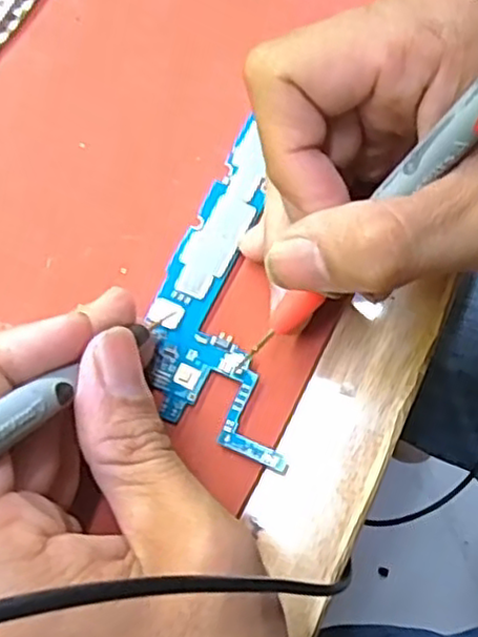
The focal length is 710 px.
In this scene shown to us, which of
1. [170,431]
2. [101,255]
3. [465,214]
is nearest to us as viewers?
[465,214]

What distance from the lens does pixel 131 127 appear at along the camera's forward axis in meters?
0.26

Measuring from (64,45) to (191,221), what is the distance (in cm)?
8.6

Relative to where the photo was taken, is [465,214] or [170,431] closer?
[465,214]

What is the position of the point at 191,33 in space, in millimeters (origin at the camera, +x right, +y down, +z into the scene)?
(-15, -102, 273)

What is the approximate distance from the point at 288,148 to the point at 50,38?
0.457ft

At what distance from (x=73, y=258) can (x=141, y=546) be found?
0.381 ft

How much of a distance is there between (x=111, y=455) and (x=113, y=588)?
0.06 m

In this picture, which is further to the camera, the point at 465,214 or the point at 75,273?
the point at 75,273

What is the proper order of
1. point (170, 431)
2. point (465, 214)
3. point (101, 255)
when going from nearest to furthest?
1. point (465, 214)
2. point (170, 431)
3. point (101, 255)

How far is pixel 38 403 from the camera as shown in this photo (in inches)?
6.68

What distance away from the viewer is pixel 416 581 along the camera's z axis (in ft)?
2.85

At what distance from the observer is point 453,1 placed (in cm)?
16.9

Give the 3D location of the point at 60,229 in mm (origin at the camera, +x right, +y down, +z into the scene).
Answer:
(-58, -28, 252)

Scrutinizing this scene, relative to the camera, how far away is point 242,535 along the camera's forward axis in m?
0.17

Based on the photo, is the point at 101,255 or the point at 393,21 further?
the point at 101,255

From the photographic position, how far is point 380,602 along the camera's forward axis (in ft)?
2.82

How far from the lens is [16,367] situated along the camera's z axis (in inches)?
6.88

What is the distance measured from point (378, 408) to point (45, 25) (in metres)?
0.18

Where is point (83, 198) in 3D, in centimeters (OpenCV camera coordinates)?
(-5.1, -4.0, 25.5)

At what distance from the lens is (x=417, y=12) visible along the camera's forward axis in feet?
0.56

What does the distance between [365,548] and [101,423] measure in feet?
2.62

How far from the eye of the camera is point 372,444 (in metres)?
0.22
